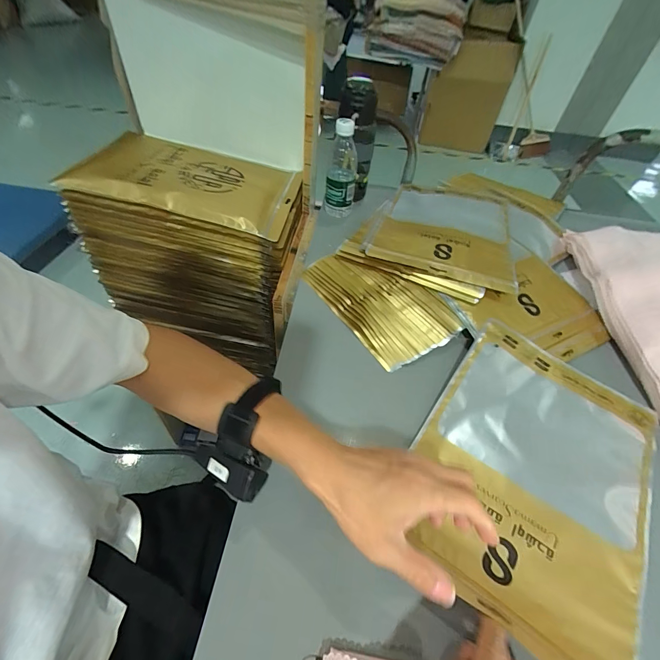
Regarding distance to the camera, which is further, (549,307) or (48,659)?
(549,307)

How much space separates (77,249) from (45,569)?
51.8 cm

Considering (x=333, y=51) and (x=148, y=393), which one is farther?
(x=333, y=51)

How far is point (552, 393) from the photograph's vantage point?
47.0cm

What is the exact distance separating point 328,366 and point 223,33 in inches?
23.39

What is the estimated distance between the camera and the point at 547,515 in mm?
368

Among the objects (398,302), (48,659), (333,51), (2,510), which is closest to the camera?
(2,510)

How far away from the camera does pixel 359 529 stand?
10.61 inches

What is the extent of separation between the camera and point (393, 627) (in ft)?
0.985

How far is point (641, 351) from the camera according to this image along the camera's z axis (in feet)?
1.600

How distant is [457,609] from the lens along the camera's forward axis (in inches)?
12.34

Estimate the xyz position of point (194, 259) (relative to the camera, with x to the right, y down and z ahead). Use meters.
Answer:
(-0.238, -0.124, 0.602)

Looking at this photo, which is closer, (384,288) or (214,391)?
(214,391)

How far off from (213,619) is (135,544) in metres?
0.166

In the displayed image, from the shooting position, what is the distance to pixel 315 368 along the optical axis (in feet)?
2.071

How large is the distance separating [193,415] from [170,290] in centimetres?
41.0

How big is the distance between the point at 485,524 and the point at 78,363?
0.352 m

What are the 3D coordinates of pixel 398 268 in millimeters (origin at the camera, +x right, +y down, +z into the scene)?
(112, -100, 563)

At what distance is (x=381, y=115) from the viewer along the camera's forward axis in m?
0.749

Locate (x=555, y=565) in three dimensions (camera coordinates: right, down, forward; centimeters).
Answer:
(22.3, 23.3, 34.0)

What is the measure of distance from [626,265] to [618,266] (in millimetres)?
11

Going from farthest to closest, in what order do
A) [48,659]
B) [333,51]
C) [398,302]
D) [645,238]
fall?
[333,51]
[645,238]
[398,302]
[48,659]

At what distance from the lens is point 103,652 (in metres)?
0.352
